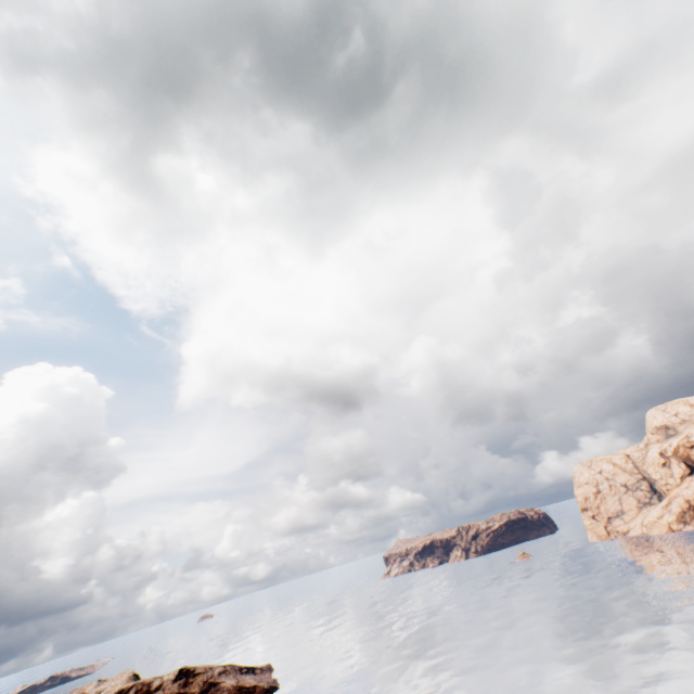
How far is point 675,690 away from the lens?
133 ft

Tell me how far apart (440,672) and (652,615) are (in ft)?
125

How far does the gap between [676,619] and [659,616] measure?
315 cm

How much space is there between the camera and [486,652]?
6512 cm

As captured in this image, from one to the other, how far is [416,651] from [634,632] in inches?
1662

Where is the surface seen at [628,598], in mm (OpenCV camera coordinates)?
(57272, 51093, 70625)

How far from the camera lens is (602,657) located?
170ft

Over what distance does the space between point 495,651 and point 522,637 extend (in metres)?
6.99

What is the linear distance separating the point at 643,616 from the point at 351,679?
184ft

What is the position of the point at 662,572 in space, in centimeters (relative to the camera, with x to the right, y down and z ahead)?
(7228, 5163, 7962)

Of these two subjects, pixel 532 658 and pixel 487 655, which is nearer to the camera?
pixel 532 658

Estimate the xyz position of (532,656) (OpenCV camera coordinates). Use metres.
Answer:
(31.27, 52.05, 58.34)

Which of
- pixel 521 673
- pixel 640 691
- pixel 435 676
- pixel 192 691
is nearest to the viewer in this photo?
pixel 640 691

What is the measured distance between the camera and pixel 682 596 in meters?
63.9

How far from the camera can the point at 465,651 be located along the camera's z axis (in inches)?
2694

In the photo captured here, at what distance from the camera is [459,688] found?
5525cm

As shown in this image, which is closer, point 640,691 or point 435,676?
point 640,691

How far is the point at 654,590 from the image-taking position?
70625 millimetres

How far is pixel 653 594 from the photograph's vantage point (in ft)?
225

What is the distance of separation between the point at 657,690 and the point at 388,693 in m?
40.3

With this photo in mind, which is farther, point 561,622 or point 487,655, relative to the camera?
point 561,622

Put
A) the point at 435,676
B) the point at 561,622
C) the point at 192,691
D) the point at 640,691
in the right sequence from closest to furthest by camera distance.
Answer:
the point at 640,691 < the point at 435,676 < the point at 561,622 < the point at 192,691

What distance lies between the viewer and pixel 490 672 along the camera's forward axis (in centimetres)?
5703
